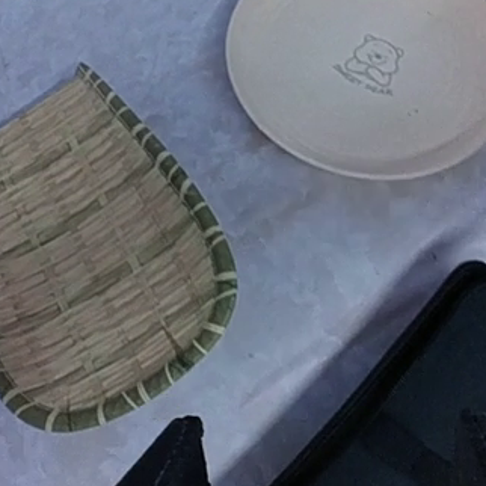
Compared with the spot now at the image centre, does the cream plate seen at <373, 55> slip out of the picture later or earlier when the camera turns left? earlier
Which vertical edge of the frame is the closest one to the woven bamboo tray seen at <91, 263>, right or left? left
